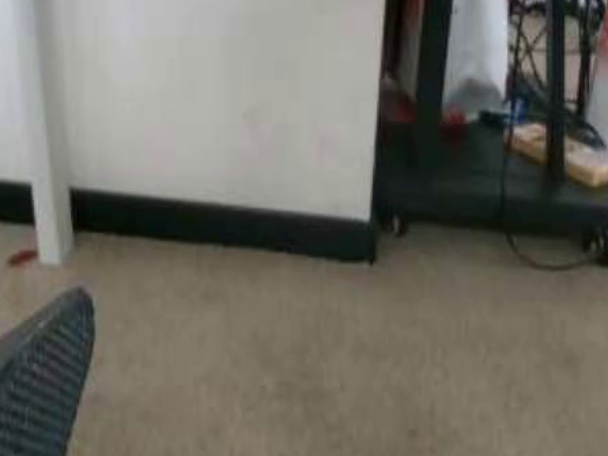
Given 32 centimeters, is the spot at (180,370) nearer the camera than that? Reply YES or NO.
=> NO
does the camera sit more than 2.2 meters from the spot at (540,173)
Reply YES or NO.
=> NO
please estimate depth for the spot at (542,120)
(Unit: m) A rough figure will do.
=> 1.23 meters
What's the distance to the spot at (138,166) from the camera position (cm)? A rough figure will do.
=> 93 centimeters
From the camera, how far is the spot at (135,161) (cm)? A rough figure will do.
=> 92 centimeters
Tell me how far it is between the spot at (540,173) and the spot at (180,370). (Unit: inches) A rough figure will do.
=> 24 inches
